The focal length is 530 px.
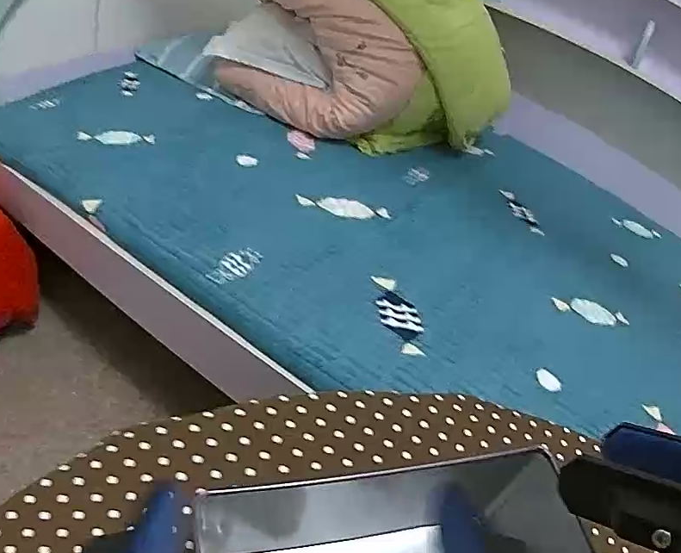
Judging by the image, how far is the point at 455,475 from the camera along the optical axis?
0.623ft

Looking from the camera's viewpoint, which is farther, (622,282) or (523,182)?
(523,182)

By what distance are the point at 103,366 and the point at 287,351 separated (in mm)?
605

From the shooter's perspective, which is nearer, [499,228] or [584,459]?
[584,459]

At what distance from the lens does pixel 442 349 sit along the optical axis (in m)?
0.751

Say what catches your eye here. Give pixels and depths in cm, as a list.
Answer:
- bed (393, 251): 91.5 cm

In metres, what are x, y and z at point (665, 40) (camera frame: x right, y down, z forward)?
(0.877, -0.672, 1.130)

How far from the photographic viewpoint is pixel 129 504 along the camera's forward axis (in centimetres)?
20.6

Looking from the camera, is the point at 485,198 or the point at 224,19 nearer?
the point at 485,198

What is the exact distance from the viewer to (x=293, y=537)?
195 millimetres

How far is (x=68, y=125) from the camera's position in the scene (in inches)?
41.06

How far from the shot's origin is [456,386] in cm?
69.9

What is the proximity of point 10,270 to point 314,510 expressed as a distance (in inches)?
41.72

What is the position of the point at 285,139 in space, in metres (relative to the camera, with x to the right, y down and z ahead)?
(-0.121, -0.314, 1.171)

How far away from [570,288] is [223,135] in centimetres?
79.1

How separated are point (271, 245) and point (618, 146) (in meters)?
1.116

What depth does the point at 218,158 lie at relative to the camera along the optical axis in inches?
40.85

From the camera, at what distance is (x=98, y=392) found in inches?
40.56
